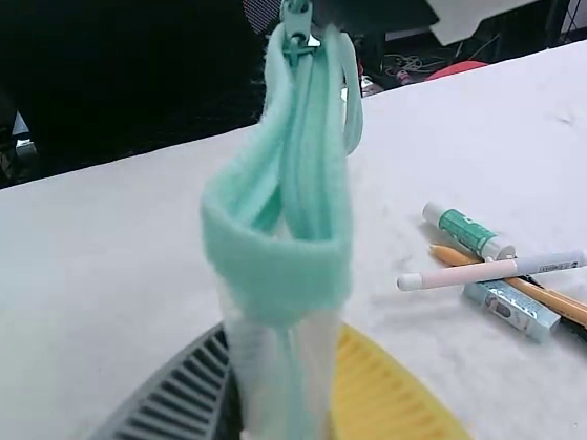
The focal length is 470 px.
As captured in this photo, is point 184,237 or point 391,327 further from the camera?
point 184,237

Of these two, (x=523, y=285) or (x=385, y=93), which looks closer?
(x=523, y=285)

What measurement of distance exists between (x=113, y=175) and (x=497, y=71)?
0.496 m

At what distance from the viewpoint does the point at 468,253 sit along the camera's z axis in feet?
1.212

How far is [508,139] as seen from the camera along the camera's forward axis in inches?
19.60

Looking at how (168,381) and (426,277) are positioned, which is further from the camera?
(426,277)

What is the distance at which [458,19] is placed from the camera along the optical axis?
0.412ft

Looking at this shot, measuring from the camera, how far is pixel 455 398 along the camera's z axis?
0.913ft

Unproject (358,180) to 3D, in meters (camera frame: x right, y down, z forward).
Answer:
(0.063, -0.039, 0.457)

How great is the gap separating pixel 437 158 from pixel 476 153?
40mm

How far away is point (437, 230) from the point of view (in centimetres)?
39.5

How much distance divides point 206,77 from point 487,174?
0.476 metres

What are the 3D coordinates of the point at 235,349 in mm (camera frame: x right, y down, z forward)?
(-17, 37, 137)

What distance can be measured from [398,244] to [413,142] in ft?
0.536

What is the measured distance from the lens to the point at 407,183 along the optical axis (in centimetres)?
44.9

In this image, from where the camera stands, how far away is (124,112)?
732mm

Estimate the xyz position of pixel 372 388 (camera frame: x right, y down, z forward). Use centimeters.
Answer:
(2.1, 4.5, 12.7)

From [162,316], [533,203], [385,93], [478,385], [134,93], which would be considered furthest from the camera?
[134,93]

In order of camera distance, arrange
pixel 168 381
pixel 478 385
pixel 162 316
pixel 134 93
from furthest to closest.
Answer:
1. pixel 134 93
2. pixel 162 316
3. pixel 478 385
4. pixel 168 381

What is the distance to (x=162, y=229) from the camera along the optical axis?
423 millimetres

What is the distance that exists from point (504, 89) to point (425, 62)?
205.1cm

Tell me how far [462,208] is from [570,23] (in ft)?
7.985

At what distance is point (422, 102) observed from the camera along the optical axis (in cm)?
57.2
